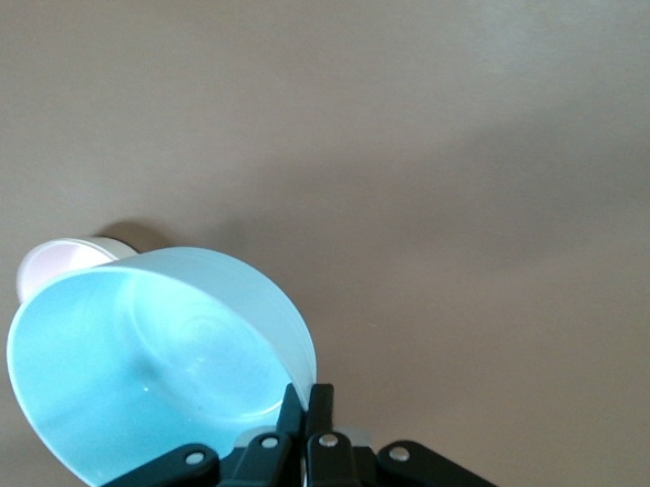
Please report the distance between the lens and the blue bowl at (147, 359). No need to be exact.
The blue bowl at (147, 359) sits about 19 cm away.
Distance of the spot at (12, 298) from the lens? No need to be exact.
48 cm or so.
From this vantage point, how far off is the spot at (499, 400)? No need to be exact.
41 cm.
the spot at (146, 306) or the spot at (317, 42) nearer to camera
The spot at (146, 306).
